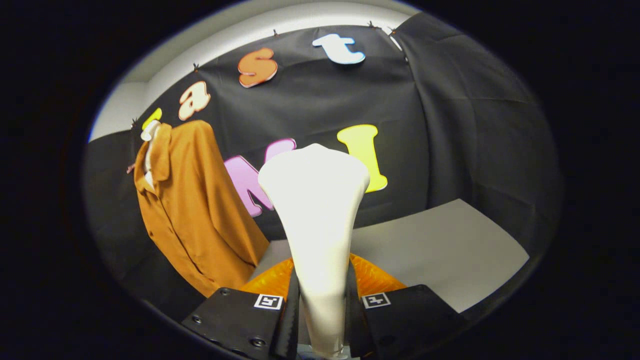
Depth-wise, how much farther is pixel 339,143 than the white garment steamer near 316,215?
a. 51 cm
b. 80 cm
a.
Which object lies further away from the lens, pixel 365,74 or the grey tabletop near 445,250?
a. pixel 365,74
b. the grey tabletop near 445,250
a.
Would you say the orange-brown shirt near 192,210 sits under 40 cm away from the camera?
a. No
b. Yes
b.
Pixel 461,155 or pixel 353,272, which one's closer?
a. pixel 353,272
b. pixel 461,155
a.
Estimate, in the real 3D scene, the distance from the grey tabletop near 445,250 to the orange-brown shirt near 192,210.
a. 93 cm
b. 48 cm
c. 25 cm
d. 179 cm
b.
Pixel 306,105 is how far from the camera?
a. 57 cm
b. 41 cm
c. 113 cm
d. 80 cm
a.
What's the distance to pixel 360,156 from the camera position?
a. 128 cm
b. 65 cm
c. 33 cm
b.
